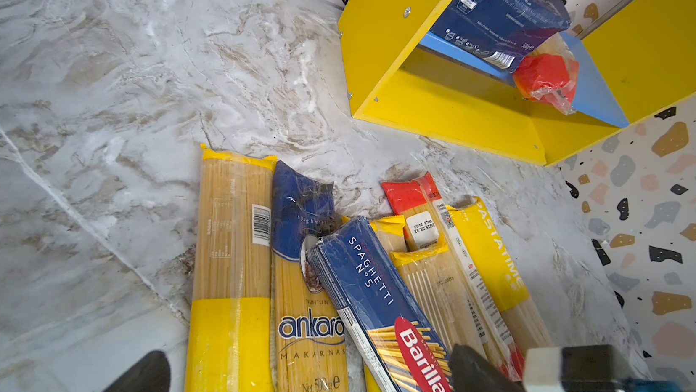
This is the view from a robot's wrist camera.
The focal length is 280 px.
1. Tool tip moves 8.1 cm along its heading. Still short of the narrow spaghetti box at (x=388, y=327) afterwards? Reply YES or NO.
YES
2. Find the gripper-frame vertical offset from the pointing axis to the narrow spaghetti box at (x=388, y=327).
12.3 cm down
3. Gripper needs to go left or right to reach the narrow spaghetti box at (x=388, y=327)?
right
